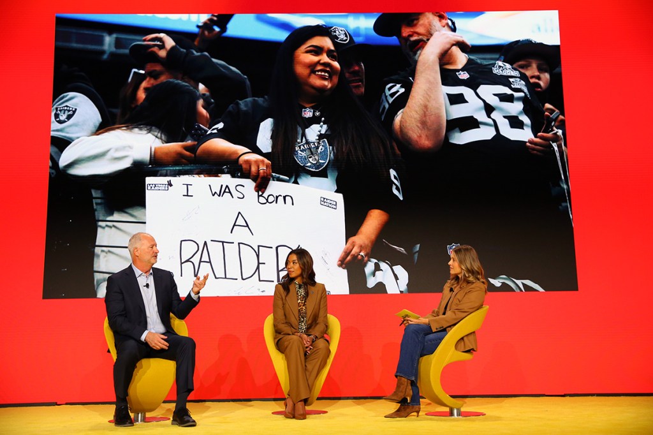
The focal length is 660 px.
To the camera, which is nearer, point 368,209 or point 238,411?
point 238,411

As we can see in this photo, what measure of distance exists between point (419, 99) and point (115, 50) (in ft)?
7.82

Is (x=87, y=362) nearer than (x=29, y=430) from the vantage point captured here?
No

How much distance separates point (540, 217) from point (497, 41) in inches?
56.0

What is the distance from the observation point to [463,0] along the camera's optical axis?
5.21m

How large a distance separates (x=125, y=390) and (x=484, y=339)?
2550mm

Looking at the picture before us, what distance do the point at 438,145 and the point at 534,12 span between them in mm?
1344

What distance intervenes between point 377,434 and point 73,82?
11.6 feet

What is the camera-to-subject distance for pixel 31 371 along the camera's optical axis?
467 cm

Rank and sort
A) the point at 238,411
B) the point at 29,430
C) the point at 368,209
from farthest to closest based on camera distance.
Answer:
the point at 368,209, the point at 238,411, the point at 29,430

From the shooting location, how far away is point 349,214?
489 centimetres

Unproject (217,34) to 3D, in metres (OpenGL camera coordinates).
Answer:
(-0.85, 1.43, -5.11)

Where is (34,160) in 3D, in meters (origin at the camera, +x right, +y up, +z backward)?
(-2.18, 0.43, -4.92)

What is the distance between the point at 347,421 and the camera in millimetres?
3672

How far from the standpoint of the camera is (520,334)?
4.77 m

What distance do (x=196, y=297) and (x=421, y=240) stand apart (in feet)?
6.03

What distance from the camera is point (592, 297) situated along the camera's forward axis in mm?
4828

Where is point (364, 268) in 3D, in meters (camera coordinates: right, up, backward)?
(0.28, -0.38, -4.84)

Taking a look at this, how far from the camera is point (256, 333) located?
15.7 ft

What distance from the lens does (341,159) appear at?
496 centimetres

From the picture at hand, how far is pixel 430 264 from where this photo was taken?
191 inches

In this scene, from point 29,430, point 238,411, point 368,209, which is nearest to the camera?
point 29,430

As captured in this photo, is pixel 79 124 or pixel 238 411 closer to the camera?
pixel 238 411
